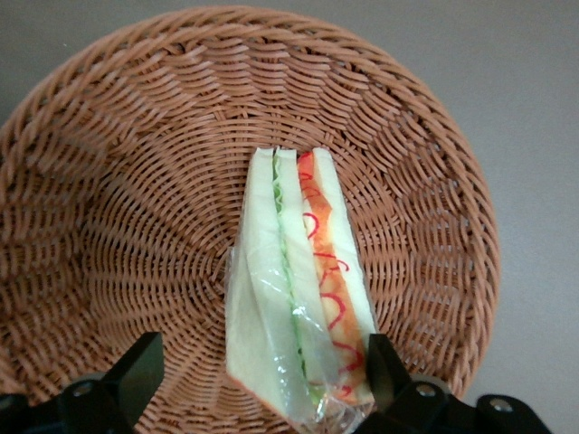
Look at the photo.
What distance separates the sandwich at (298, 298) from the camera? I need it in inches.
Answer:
5.7
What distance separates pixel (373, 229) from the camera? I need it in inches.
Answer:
9.1
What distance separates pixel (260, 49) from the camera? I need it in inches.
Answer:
7.3
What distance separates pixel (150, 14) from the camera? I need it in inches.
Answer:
8.8
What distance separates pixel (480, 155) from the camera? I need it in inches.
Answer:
9.5
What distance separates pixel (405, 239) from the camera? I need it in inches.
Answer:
9.2
